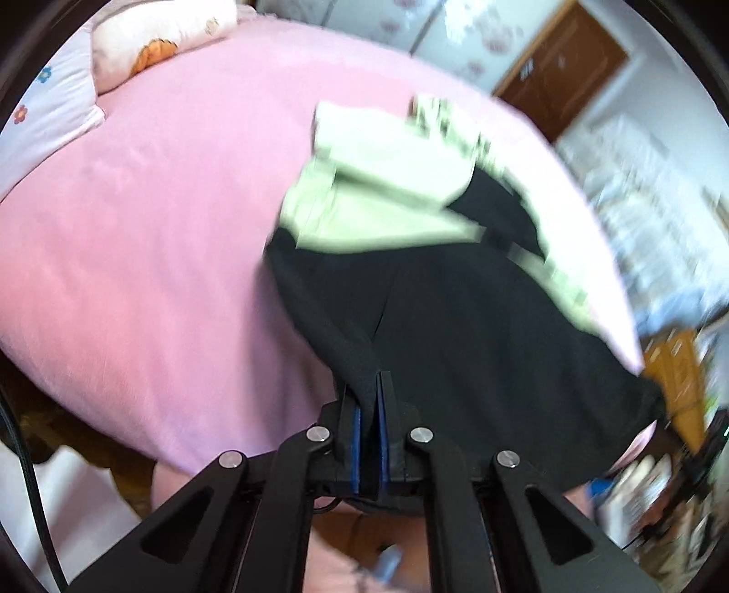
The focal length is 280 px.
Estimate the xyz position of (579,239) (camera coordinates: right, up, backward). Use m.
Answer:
(0.568, 0.181, -0.555)

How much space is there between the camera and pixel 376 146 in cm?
34.6

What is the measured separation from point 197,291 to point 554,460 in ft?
1.25

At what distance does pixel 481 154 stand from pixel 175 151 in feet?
1.76

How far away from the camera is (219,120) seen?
27.9 cm

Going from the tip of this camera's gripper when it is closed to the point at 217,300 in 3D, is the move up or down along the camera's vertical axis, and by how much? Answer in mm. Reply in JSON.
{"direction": "up", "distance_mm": 41}

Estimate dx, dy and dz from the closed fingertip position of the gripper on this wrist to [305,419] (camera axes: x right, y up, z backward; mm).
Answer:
(-38, -40, -46)

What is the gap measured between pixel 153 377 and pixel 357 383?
0.488 feet

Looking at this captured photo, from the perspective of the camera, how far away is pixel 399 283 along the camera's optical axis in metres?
0.24

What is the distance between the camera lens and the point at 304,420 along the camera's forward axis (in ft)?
0.58

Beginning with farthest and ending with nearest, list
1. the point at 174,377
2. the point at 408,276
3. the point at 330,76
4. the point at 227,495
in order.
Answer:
the point at 330,76, the point at 408,276, the point at 174,377, the point at 227,495

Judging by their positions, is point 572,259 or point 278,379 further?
point 572,259

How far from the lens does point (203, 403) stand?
0.15 meters

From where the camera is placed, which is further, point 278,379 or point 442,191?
point 442,191

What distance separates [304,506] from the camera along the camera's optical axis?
0.157 ft

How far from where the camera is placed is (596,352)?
333 millimetres

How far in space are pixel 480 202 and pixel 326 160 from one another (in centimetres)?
23.8

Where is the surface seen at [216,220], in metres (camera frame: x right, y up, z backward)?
(-0.128, 0.078, -0.213)

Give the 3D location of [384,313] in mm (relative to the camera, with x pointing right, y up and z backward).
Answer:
(17, -3, -221)

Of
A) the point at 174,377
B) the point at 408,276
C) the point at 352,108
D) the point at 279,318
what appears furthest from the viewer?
the point at 352,108

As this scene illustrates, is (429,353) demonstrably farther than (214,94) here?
No

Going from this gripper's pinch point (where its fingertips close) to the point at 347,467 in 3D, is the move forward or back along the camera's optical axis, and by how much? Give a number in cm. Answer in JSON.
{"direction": "back", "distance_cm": 6.6}

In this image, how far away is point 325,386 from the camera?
0.19 m

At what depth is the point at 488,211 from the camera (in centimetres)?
37.6

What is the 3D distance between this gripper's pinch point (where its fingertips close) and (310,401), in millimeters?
70

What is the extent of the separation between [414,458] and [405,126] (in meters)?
0.51

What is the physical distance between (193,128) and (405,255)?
1.042ft
